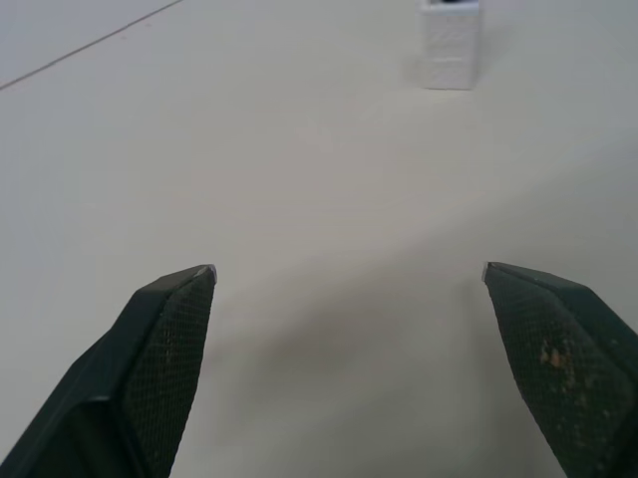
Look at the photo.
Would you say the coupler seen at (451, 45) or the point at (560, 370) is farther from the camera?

The coupler seen at (451, 45)

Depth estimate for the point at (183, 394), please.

About 77mm

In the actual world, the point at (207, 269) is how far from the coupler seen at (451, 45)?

About 130mm

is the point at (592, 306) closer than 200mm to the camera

Yes

